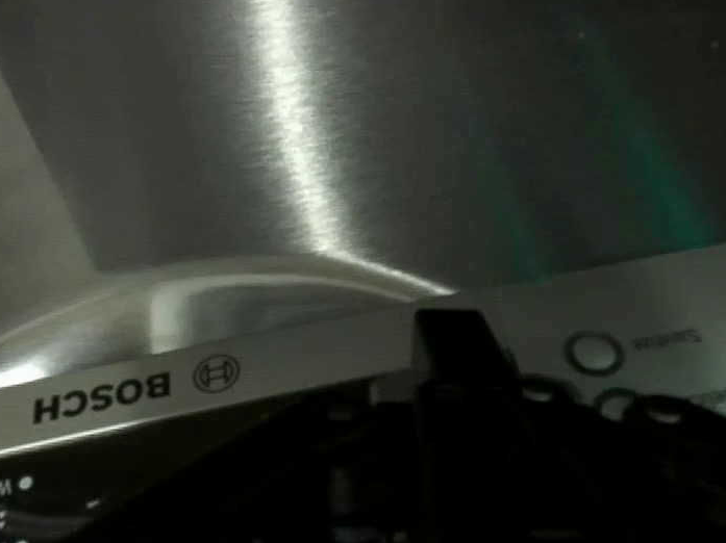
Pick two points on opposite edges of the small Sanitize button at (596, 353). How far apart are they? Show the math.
Actual size ≈ 1.3 cm
Opposite edges: (564, 353), (623, 353)
Size in pixels = 623 - 564 = 59 px
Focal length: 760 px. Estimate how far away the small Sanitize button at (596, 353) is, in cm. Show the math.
Distance from the camera = focal length × actual size / size in pixels = 760 × 1.3 / 59 = 16.7 cm
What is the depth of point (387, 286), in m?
0.221
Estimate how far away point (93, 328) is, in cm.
22.6
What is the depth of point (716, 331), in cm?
17.8
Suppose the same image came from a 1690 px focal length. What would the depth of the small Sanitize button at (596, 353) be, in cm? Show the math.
Distance from the camera = focal length × actual size / size in pixels = 1690 × 1.3 / 59 = 37.2 cm
